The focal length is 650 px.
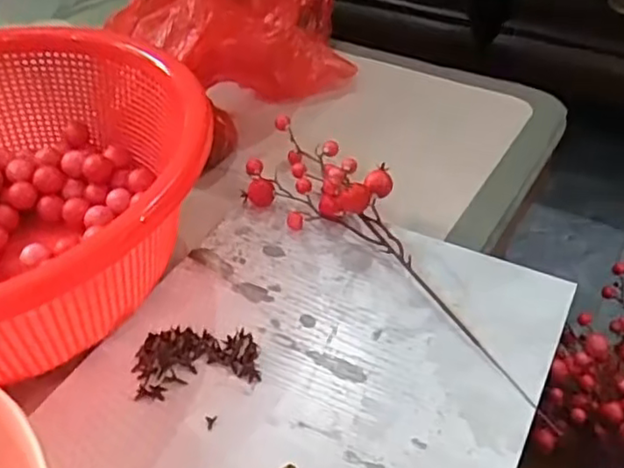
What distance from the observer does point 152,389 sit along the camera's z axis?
41.8 centimetres

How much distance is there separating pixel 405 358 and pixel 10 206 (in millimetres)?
336

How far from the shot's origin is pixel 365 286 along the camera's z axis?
48.3 centimetres

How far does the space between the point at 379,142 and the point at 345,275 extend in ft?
0.831

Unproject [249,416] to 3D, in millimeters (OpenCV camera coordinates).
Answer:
(-39, 113, 403)

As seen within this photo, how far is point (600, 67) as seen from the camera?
3.921 ft

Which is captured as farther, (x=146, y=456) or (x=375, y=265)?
(x=375, y=265)

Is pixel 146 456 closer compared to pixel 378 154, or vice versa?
pixel 146 456

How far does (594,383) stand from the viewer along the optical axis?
644mm

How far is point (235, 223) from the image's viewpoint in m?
0.536

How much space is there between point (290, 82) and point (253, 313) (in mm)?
309

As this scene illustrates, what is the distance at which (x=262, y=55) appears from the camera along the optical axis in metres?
0.656

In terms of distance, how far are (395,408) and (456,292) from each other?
10.9cm

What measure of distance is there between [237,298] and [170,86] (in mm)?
166

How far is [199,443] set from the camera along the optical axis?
393mm

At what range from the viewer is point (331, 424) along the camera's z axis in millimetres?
399

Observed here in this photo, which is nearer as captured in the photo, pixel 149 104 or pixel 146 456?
pixel 146 456

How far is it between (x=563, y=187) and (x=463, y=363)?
104.8 centimetres

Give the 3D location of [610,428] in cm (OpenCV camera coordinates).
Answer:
(28.1, 18.3, 61.7)

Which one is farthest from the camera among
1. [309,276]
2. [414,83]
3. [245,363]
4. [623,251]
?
[623,251]

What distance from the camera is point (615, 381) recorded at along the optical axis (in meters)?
0.660

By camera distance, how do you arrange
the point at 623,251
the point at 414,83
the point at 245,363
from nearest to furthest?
the point at 245,363
the point at 414,83
the point at 623,251

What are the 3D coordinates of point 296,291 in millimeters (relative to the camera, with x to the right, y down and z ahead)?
(-11, 42, 477)
